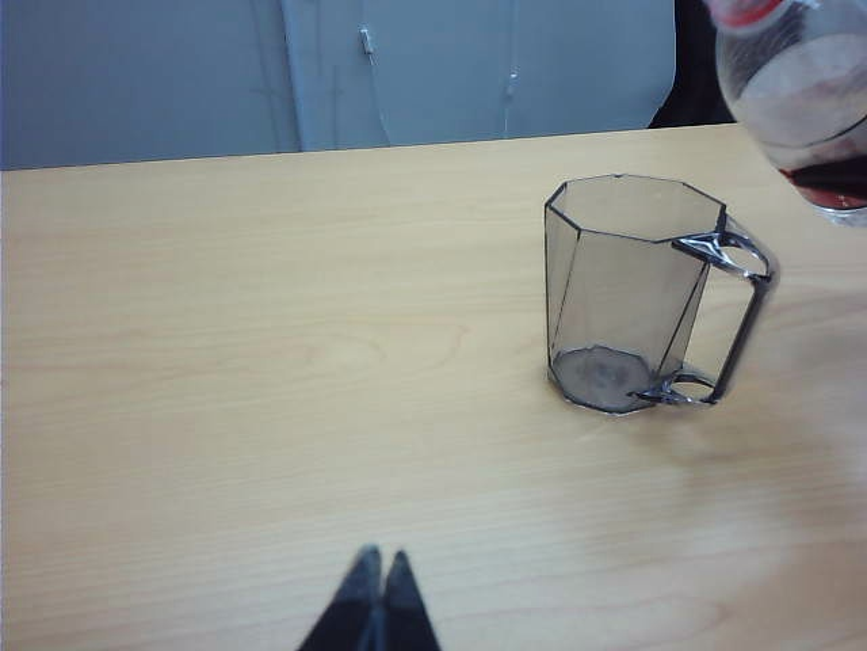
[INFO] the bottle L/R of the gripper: Right.
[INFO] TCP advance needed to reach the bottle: 222 mm.
